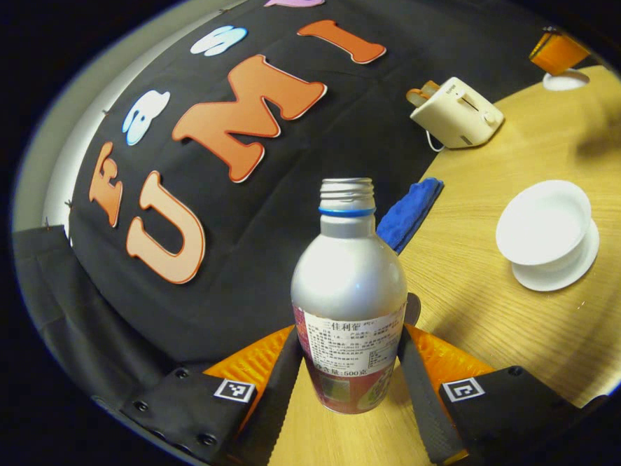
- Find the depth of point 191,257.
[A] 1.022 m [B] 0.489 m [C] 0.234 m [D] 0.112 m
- B
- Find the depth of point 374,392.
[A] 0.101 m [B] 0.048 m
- A
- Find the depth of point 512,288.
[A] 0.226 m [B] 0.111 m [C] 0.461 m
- B
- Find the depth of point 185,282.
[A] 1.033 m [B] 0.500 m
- B
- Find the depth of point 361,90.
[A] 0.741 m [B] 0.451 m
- B
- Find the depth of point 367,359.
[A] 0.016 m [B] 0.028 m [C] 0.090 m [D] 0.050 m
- C
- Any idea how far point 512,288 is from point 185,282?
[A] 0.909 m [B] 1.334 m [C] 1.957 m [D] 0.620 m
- D
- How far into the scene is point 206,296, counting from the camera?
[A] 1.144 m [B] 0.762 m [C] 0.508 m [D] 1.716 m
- C
